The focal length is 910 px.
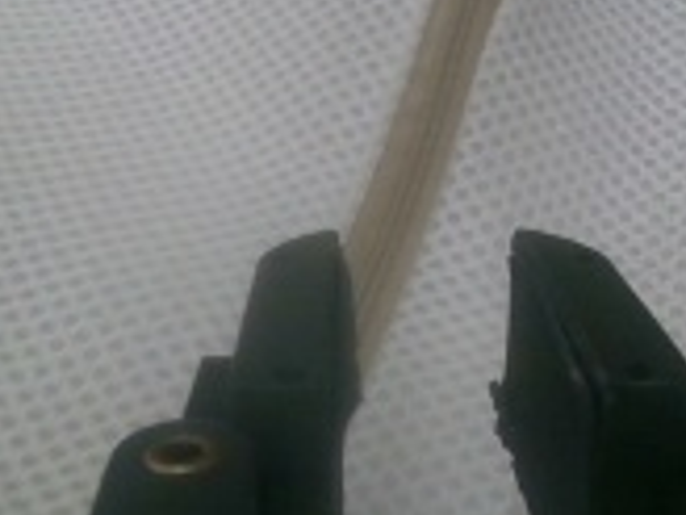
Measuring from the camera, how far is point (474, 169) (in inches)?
7.03

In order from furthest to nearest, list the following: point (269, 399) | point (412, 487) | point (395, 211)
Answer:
point (395, 211), point (412, 487), point (269, 399)

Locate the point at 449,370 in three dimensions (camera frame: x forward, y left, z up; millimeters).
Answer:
(155, -18, -19)

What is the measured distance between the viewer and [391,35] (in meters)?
0.192

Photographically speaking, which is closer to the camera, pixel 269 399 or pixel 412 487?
pixel 269 399

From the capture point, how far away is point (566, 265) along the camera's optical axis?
95mm

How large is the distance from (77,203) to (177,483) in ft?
0.375

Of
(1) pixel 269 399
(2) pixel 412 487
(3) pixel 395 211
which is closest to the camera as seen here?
(1) pixel 269 399

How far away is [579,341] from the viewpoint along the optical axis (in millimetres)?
81

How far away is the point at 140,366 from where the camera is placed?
144 millimetres

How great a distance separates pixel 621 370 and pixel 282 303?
0.033 meters

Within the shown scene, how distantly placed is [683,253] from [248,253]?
0.082 meters

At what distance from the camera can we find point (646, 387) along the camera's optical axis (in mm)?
73

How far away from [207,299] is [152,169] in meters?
0.034

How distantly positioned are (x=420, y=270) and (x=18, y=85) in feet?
0.301

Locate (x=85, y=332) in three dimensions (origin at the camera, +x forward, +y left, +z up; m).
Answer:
(0.148, 0.042, -0.012)

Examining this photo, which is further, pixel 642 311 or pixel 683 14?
pixel 683 14

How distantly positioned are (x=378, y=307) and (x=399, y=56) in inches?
2.27

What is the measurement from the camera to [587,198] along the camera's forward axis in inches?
6.94

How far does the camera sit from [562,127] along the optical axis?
18.5 centimetres

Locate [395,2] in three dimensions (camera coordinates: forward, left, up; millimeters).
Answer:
(197, -11, 56)

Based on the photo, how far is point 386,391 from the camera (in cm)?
15.1

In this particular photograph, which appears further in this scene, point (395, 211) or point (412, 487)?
point (395, 211)
